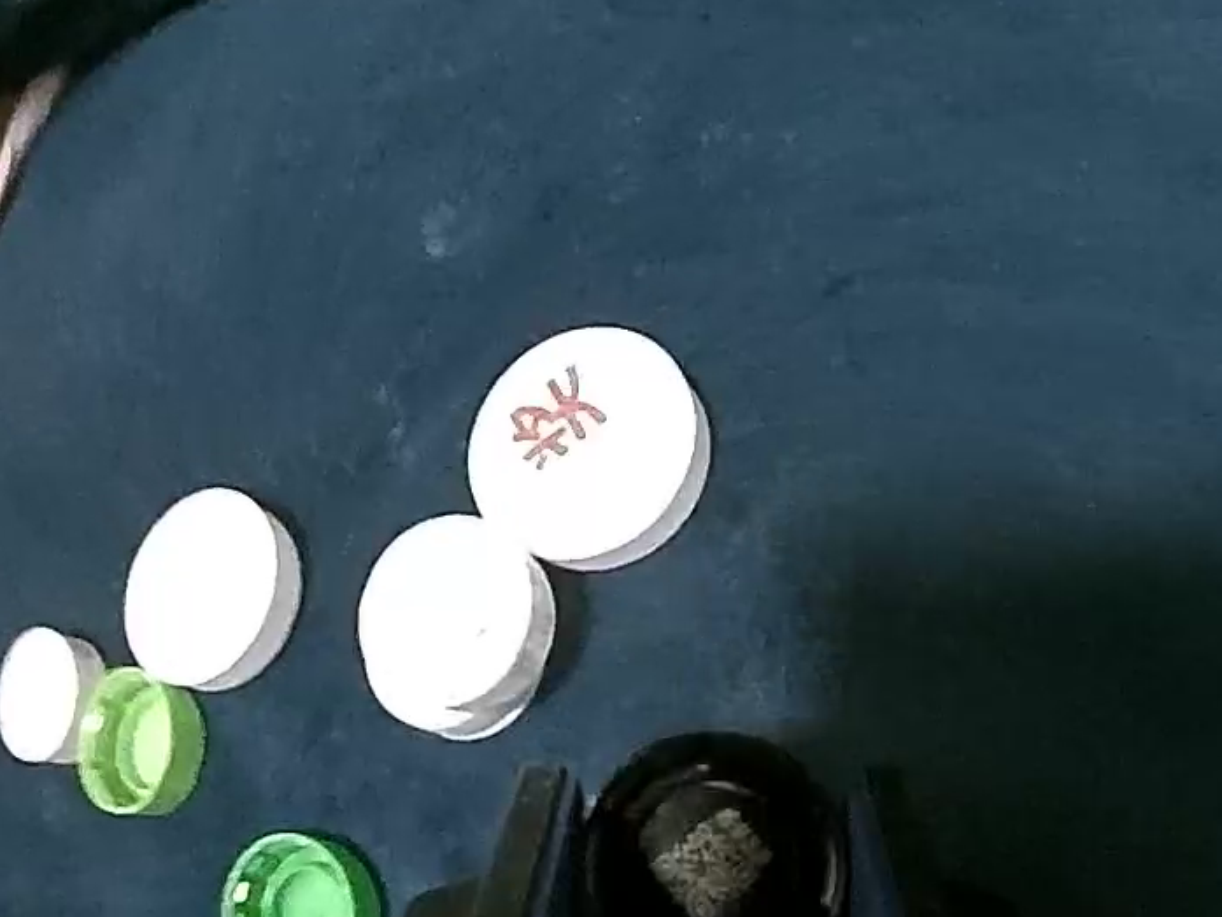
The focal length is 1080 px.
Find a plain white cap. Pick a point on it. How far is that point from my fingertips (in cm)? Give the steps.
Where the fingertips would meet: at (702, 856), depth ~ 12.9 cm
Plain white cap: at (460, 626), depth ~ 17.8 cm
Ahead = object depth - fingertip depth = 17.8 - 12.9 = 4.9 cm
Right of the fingertips ~ -4.0 cm
Down from the fingertips ~ -2.5 cm
Distance = sqrt(ahead**2 + right**2 + down**2) = sqrt(4.9**2 + (-4.0)**2 + (-2.5)**2) = 6.8 cm
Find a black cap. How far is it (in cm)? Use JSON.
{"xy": [714, 867], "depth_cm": 11.5}
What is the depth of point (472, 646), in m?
0.176
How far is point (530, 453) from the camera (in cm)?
17.9
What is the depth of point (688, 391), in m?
0.175
